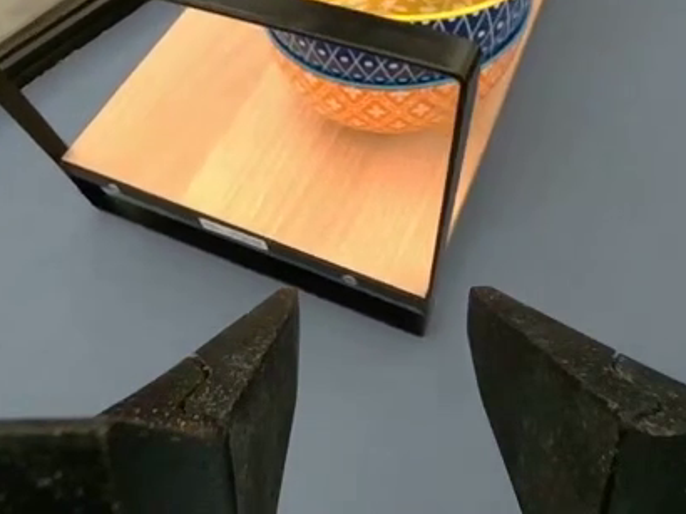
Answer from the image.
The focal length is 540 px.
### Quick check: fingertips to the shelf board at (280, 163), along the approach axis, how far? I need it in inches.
6.4 inches

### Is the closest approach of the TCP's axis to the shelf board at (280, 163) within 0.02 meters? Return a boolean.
false

